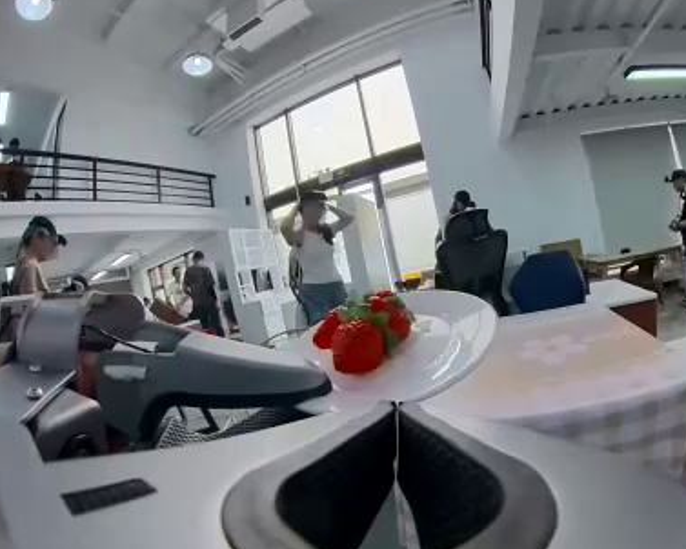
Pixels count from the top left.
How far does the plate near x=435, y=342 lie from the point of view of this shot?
The depth is 15 cm.
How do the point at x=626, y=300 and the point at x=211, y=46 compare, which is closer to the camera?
The point at x=626, y=300 is nearer the lens.
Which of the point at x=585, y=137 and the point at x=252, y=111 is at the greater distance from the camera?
Probably the point at x=252, y=111.
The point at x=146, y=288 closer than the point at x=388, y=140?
no
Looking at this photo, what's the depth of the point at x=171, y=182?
The camera is 539 cm from the point at x=171, y=182.
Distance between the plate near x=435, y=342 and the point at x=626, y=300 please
roughly 182 cm
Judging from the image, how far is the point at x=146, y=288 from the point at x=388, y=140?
Just about 721 cm.
